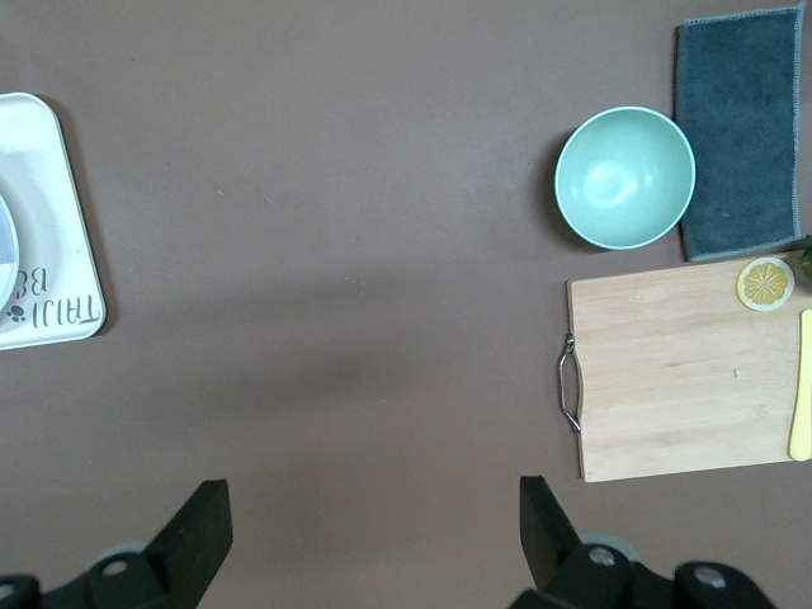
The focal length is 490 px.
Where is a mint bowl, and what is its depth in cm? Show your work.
Location: (623, 176)
Opposite edges: (624, 107), (624, 249)
Size in the image = 249 - 107 = 142 px
Actual size ≈ 13.5 cm
Distance = focal length * actual size / size in the image = 490 * 13.5 / 142 = 46.6 cm
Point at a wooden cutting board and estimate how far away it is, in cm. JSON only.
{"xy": [685, 374], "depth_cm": 54.0}
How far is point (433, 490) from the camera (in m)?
0.58
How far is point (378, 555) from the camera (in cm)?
59.9
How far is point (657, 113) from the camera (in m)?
0.46
